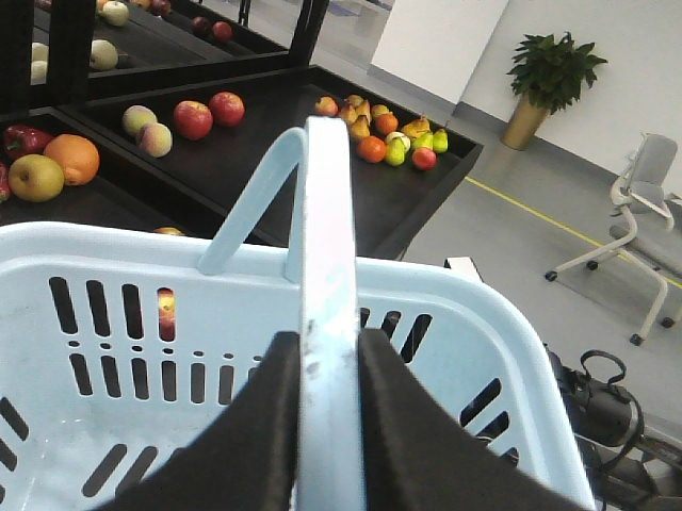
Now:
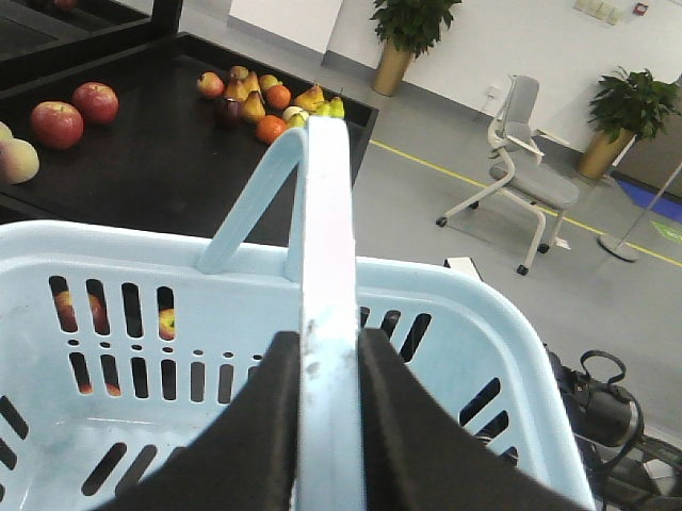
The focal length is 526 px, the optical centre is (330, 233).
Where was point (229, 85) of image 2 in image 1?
[342, 109]
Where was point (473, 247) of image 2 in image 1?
[584, 308]
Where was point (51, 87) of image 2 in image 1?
[196, 92]
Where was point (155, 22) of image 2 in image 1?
[290, 55]
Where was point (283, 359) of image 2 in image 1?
on the gripper
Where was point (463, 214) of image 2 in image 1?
[577, 272]
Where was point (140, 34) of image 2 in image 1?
[276, 63]
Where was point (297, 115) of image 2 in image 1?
[397, 139]
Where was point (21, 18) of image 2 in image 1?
[185, 43]
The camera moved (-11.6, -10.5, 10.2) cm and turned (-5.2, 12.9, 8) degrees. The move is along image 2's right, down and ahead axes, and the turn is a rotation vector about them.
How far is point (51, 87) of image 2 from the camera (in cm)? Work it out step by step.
In image 1: (196, 92)
Lens distortion: small
Without the rotation = (196, 92) rotated by (5.2, -12.9, -8) degrees = (29, 55)
Disparity in y = 55 − 87 = -32 px
Pixels from centre = 55 − 233 = -178 px
Depth = (focal length × move down − pixels from centre × move ahead) / disparity = (526 × (-10.5) − (-178) × 10.2) / (-32) = (-5523 − (-1815.6)) / (-32) = -3707.4 / (-32) = 115.9 cm
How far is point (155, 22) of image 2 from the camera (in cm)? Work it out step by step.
In image 1: (290, 55)
Lens distortion: small
Without the rotation = (290, 55) rotated by (5.2, -12.9, -8) degrees = (132, 6)
Disparity in x = 132 − 155 = -23 px
Pixels from centre = 132 − 330 = -198 px
Depth = (focal length × move right − pixels from centre × move ahead) / disparity = (526 × (-11.6) − (-198) × 10.2) / (-23) = (-6101.6 − (-2019.6)) / (-23) = -4082 / (-23) = 177.5 cm
